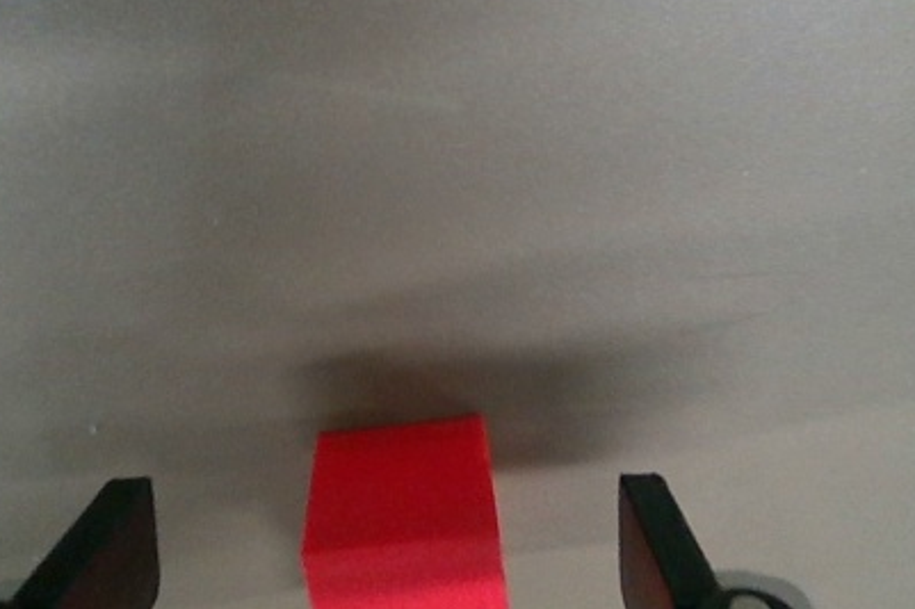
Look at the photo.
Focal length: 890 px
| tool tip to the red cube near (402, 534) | 1 cm |
